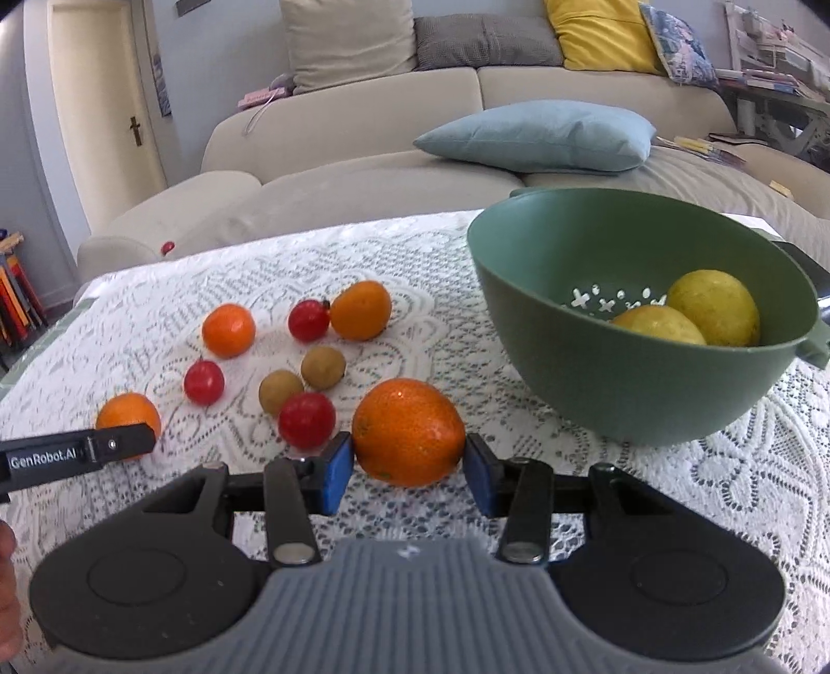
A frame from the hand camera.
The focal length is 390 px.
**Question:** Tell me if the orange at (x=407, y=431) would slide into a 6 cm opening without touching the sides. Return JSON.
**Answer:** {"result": true}

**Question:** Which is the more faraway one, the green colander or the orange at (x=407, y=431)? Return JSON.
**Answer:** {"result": "green colander"}

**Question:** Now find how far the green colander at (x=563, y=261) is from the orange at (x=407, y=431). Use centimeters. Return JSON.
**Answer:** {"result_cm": 19.7}

